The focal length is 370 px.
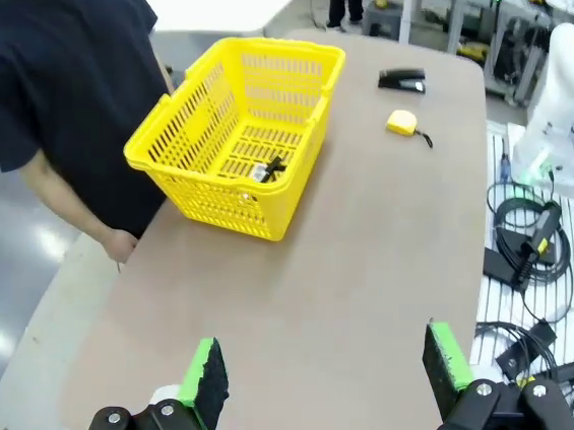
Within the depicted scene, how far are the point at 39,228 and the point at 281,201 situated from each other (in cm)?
204.8

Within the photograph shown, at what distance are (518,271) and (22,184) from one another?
281.4 centimetres

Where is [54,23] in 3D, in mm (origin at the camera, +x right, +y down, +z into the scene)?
(-405, -333, 484)

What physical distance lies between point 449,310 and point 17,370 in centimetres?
188.0

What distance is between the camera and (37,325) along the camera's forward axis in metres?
1.488

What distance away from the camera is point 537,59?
5.940ft

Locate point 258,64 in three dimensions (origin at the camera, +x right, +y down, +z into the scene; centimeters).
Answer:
(-5.8, -29.8, 68.5)

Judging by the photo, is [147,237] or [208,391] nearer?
[208,391]

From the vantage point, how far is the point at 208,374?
0.382 feet

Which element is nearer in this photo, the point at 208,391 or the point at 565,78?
the point at 208,391

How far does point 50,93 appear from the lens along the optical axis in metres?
0.537

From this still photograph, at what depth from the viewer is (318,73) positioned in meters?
0.658

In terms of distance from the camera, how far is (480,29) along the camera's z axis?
214.4cm

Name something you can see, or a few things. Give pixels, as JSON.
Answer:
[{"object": "basket", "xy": [185, 162]}]

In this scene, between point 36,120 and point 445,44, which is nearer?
point 36,120

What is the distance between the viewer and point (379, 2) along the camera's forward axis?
214.3cm

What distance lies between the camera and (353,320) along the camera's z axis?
531 mm

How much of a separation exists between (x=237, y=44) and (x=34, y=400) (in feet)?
5.590
